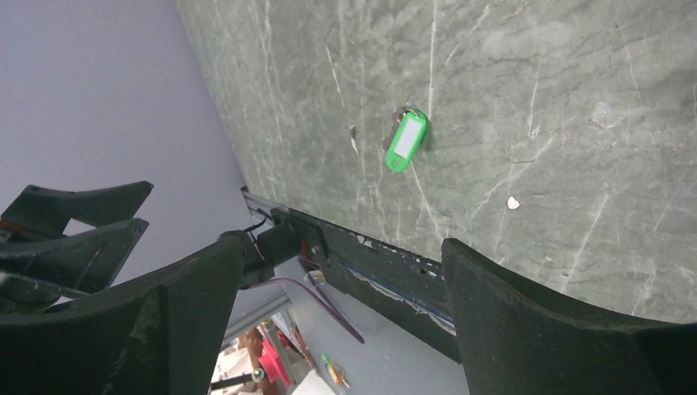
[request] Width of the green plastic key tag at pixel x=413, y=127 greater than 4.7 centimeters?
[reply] No
